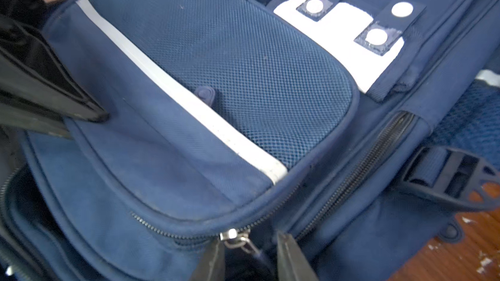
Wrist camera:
From where the picture was taken, the silver zipper slider at (232, 235) is about 3.7 inches away.
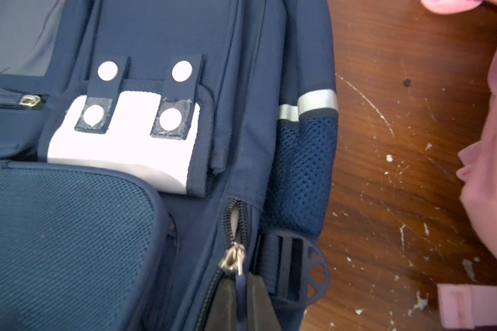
From where the picture was taken, the slider at (232, 259) is about 3.5 inches away.
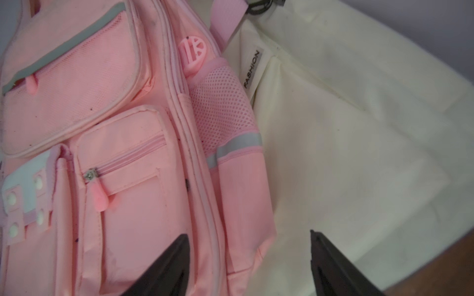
From where the picture was taken, the cream bag at (359, 128) is about 5.6 inches away.
